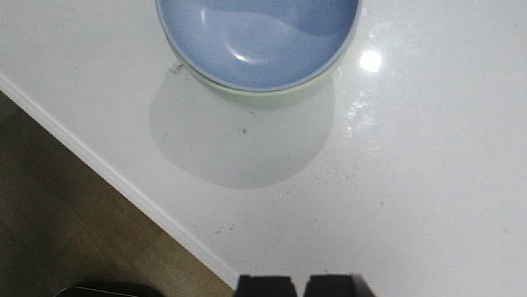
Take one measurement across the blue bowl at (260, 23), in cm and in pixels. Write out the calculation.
Real size: about 12.8 cm
Edge pixels: (162, 23), (355, 23)
Apparent size = 355 - 162 = 193 px
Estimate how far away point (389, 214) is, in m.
0.352
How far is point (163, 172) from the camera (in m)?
0.359
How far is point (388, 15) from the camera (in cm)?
40.5
